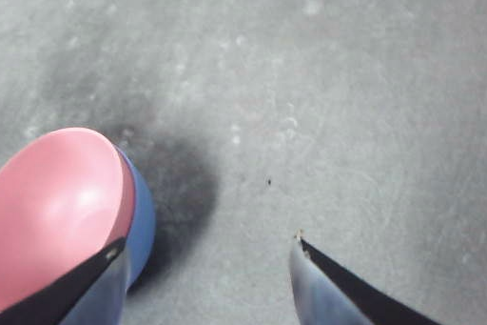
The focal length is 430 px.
I need the distance from the fingertips to the red bowl at (x=46, y=215). [mm] Tell me briefly. -> Looks like 299 millimeters.
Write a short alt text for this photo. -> A pink bowl rests inside a blue bowl at the left, near the gripper's fingers.
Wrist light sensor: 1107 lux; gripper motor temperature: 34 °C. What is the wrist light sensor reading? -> The wrist light sensor reads 1107 lux.
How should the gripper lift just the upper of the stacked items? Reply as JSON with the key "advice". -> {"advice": "Pinch only the rim of the upper item and lift slowly, checking that the lower one stays behind."}
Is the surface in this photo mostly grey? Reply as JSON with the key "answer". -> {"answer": "yes"}
